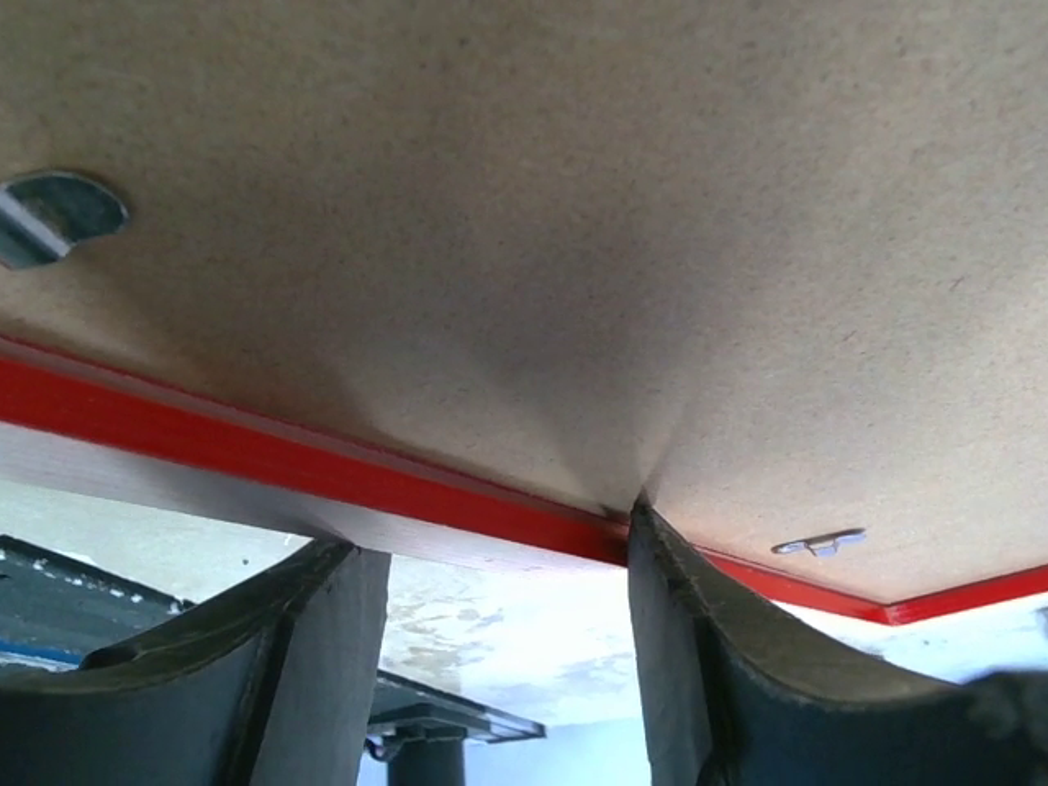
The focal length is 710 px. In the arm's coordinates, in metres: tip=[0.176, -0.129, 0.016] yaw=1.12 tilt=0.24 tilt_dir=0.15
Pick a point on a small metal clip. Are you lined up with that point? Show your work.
Small metal clip: at (48, 212)
Spot straight below the gripper: (510, 514)
Gap right in the picture: about -0.040 m
Gap up in the picture: about 0.093 m
Picture right, in the arm's axes = (cos(yaw), sin(yaw)) = (cos(1.12), sin(1.12)) = (0.436, 0.900)
Picture up, in the arm's axes = (-sin(yaw), cos(yaw)) = (-0.900, 0.436)
Move = gap right * picture right + gap up * picture up = -0.040 * (0.436, 0.900) + 0.093 * (-0.900, 0.436) = (-0.101, 0.005) m
Target = tip + move = (0.176, -0.129) + (-0.101, 0.005) = (0.075, -0.124) m
Distance to move = sqrt((-0.101)^2 + 0.005^2) = 0.101 m
Lined up (within 0.02 m)? 0.101 >= 0.02, so no
